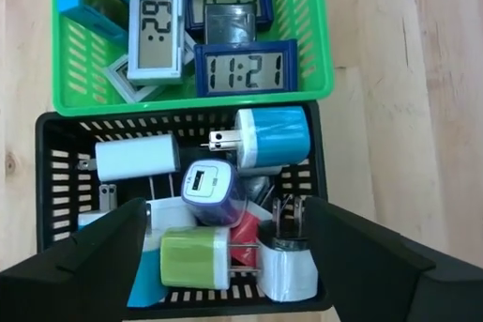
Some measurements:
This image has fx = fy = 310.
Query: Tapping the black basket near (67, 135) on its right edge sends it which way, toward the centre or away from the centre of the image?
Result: away from the centre
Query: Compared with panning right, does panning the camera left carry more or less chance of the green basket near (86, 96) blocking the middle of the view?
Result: more
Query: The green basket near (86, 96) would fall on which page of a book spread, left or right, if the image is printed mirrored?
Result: right
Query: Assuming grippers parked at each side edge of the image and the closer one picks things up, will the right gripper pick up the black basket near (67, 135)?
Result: no
